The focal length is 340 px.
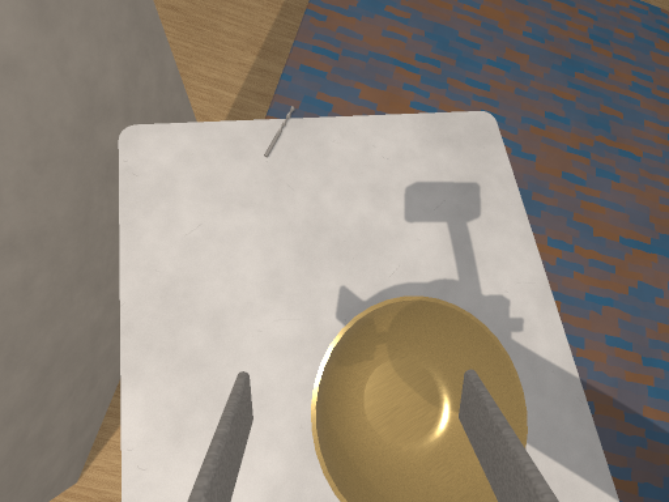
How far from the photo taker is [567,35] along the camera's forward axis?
0.41 meters

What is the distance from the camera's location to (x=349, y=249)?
0.29m

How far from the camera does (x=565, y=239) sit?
0.33 metres

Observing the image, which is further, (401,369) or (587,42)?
(587,42)

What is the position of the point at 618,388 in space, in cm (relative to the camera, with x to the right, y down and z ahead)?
(24.7, 12.0, 29.4)

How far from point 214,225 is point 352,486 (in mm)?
210

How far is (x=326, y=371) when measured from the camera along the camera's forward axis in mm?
224

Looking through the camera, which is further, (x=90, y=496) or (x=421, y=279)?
(x=90, y=496)

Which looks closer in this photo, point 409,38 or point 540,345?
point 540,345

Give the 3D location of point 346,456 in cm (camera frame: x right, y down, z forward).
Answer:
(0.8, 13.8, 22.8)

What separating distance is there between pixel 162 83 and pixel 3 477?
0.82 meters

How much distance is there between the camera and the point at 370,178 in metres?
0.31

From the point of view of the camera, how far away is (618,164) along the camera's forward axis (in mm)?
364

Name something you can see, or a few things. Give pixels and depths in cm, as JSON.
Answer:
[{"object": "bowl", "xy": [408, 403], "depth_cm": 25.8}]

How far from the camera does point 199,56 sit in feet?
4.27

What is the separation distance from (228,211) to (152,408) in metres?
0.15

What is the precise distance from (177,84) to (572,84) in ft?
2.66

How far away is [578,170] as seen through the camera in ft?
1.16
